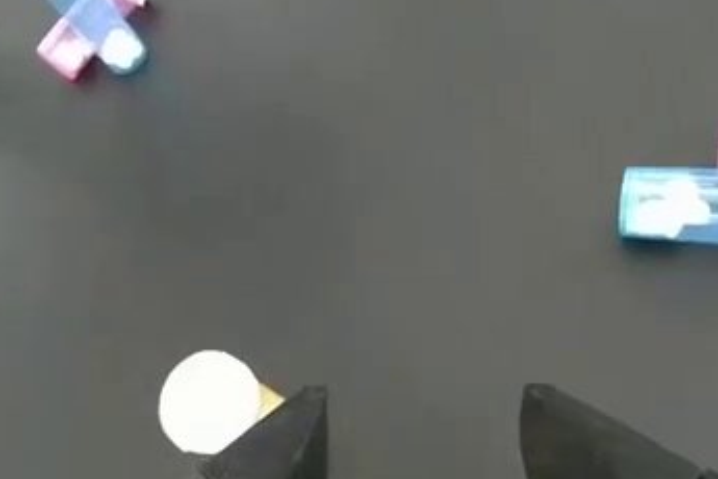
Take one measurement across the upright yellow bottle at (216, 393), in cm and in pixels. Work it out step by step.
Real span ≈ 2.8 cm
Endpoints: (166, 434), (248, 368)
Span in pixels = √((248 - 166)² + (434 - 368)²) = 105 px
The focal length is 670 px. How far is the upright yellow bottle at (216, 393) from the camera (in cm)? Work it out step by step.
Depth = focal length × real span / span in pixels = 670 × 2.8 / 105 = 17.9 cm
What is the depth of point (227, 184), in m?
0.289
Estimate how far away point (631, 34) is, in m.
0.255
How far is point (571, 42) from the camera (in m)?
0.262
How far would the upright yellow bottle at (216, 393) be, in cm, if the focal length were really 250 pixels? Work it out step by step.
Depth = focal length × real span / span in pixels = 250 × 2.8 / 105 = 6.7 cm
